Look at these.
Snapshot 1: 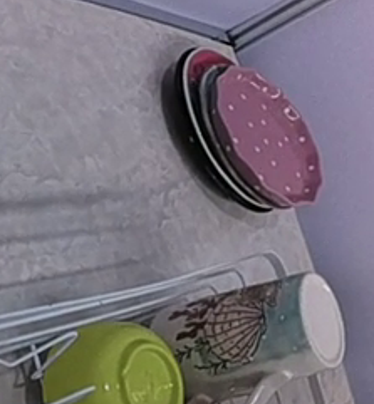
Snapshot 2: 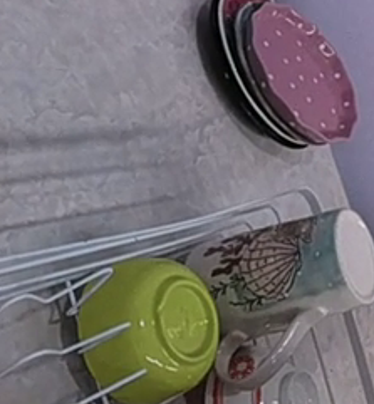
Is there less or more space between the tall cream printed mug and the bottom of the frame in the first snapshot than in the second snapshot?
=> Less.
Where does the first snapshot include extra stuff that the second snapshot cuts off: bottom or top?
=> Top.
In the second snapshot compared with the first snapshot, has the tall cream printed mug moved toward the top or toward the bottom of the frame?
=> Toward the top.
